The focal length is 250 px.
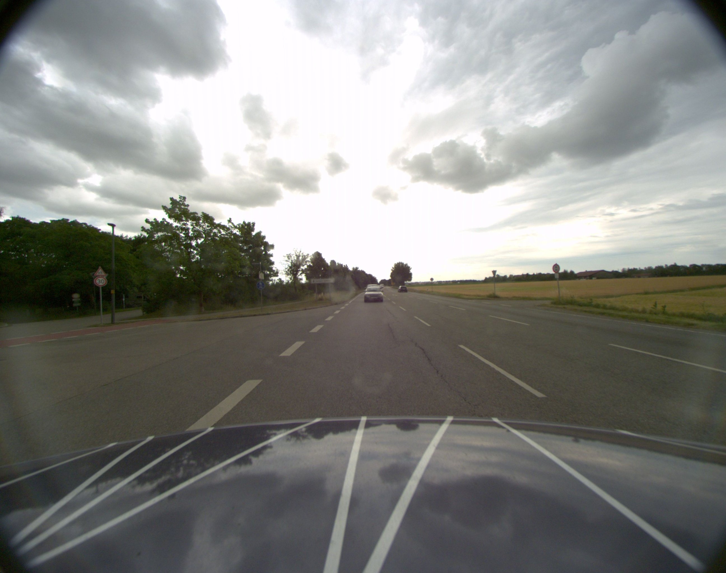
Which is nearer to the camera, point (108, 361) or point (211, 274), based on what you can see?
point (108, 361)

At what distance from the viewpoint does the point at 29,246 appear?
1477 inches

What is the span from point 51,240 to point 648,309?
57.3 m

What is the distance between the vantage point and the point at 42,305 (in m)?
48.0

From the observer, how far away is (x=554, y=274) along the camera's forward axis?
16598 millimetres

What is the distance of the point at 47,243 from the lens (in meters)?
31.6

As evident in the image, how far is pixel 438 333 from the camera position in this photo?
8388 mm

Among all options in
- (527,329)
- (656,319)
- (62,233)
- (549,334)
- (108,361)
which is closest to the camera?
(108,361)

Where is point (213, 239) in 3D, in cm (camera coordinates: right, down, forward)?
(-1291, -424, 2187)

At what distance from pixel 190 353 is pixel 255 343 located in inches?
66.2

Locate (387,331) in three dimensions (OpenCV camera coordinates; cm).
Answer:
(80, 149, 898)

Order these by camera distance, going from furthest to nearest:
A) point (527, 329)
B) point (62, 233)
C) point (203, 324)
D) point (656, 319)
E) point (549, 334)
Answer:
point (62, 233) > point (203, 324) > point (656, 319) > point (527, 329) > point (549, 334)

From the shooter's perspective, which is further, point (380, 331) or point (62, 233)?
point (62, 233)

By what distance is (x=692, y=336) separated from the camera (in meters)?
7.34

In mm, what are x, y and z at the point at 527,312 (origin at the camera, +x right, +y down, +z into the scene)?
(8827, 1267, 13804)

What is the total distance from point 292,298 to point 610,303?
3463 centimetres

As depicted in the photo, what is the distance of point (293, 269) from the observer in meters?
41.8

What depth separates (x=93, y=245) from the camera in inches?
1277

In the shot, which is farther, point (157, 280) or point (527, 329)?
point (157, 280)

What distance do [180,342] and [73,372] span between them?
9.99ft

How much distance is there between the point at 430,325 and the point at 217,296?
2441cm

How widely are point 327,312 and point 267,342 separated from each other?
28.2 feet

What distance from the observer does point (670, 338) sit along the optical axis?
7.26m
